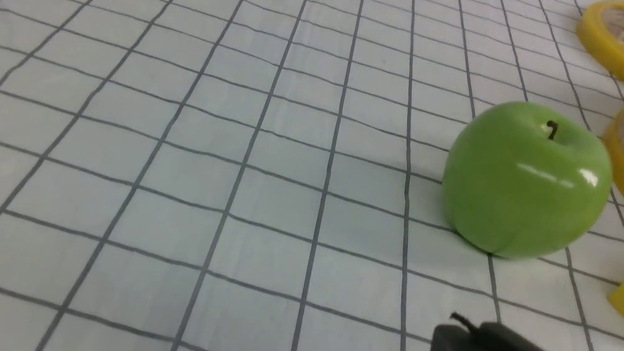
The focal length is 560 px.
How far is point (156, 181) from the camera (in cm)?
29.3
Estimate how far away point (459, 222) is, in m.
0.301
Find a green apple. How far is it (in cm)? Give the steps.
Position in the image: (528, 171)
Edge pixels: (486, 251), (562, 115)
Size in pixels = sqrt((562 - 486)**2 + (251 - 115)**2) = 156 px
True size ~ 7.7 cm
Distance from the camera = focal length * true size / size in pixels = 560 * 7.7 / 156 = 27.6 cm
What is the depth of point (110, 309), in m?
0.235
